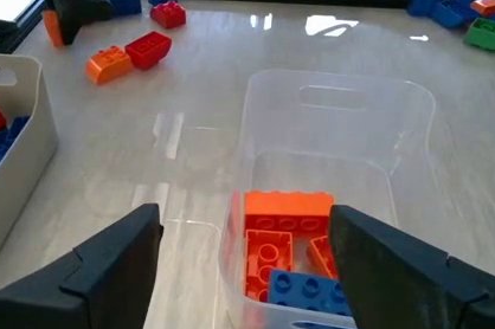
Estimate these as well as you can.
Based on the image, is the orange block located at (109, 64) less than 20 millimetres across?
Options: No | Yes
No
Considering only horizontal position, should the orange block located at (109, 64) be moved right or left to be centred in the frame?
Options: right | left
right
